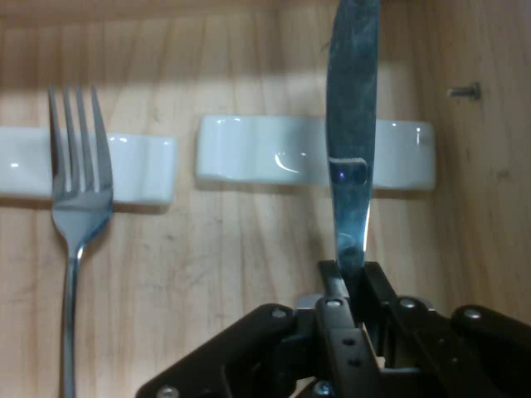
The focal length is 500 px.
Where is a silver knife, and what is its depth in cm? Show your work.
Position in the image: (353, 124)
Opposite edges: (327, 147), (374, 148)
Size in the image = √((374 - 327)² + (148 - 147)²) = 47 px
Real size ≈ 1.6 cm
Depth = focal length × real size / size in the image = 500 × 1.6 / 47 = 17.0 cm
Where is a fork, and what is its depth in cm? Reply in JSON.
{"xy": [79, 195], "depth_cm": 23.4}
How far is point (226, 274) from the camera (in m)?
0.241
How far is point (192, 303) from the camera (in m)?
0.238
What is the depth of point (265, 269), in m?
0.241
